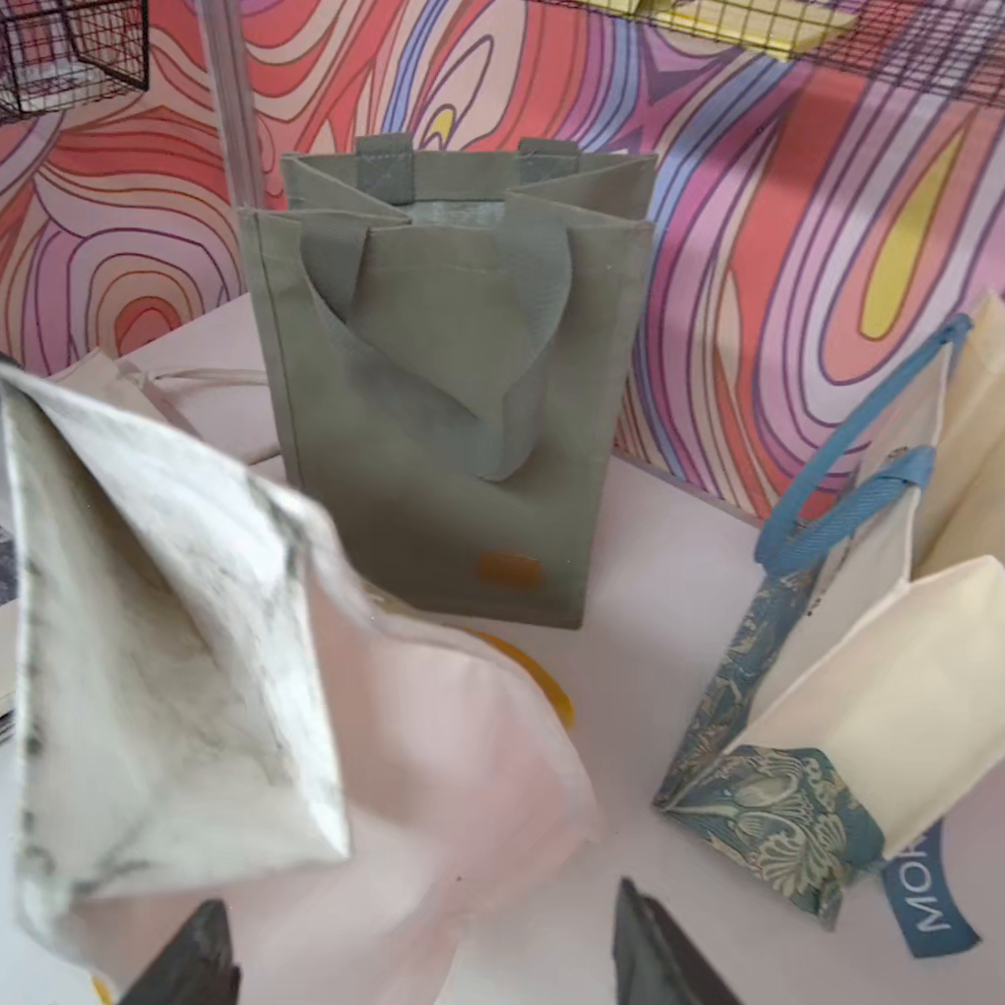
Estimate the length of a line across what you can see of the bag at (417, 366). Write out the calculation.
True size ≈ 25.0 cm
Opposite edges: (261, 348), (621, 391)
Apparent size = √((621 − 261)² + (391 − 348)²) = 363 px
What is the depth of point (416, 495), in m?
0.53
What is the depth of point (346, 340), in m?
0.42
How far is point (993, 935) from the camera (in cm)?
41.8
